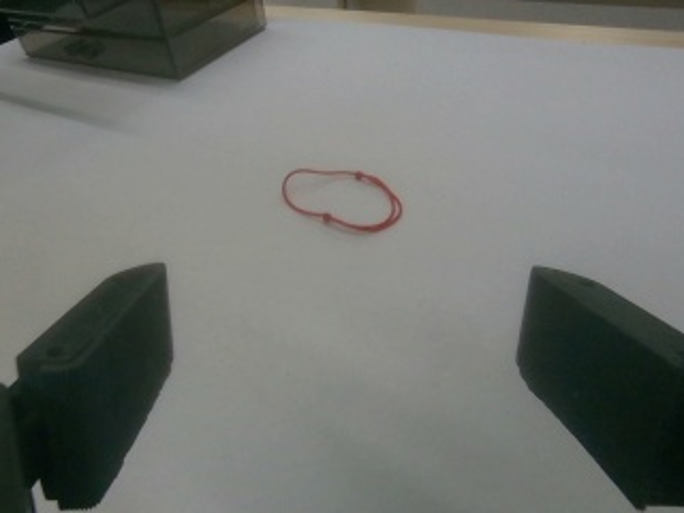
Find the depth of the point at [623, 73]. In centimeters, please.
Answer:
34.4
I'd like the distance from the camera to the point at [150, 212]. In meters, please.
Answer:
0.263
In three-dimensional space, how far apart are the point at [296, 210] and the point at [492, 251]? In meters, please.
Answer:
0.103
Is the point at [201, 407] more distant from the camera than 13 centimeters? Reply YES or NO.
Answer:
YES.
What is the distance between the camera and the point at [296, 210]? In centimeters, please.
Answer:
25.6
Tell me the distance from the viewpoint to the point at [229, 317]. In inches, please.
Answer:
8.1
